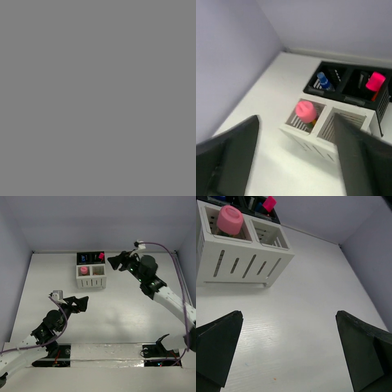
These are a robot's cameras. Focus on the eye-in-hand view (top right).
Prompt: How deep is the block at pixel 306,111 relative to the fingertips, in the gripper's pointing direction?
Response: Close to 14 centimeters.

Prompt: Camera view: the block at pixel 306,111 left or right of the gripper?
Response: For the block at pixel 306,111, it's right.

